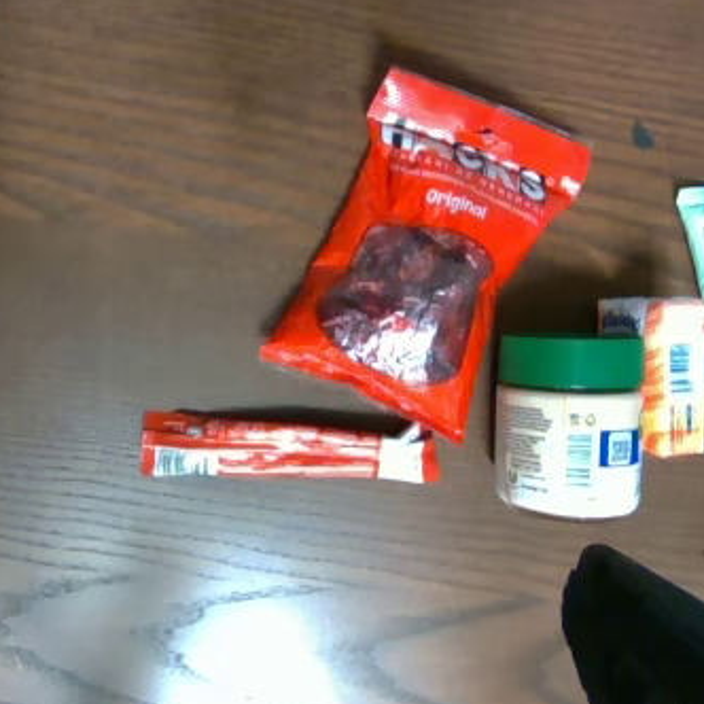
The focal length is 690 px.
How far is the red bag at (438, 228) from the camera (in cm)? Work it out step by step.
True size ≈ 15.3 cm
Edge pixels: (366, 392), (494, 105)
Size in the image = √((494 - 366)² + (392 - 105)²) = 314 px
Distance from the camera = focal length × true size / size in the image = 690 × 15.3 / 314 = 33.6 cm
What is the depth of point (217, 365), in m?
0.36
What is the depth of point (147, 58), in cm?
34.6
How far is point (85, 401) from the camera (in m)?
0.36
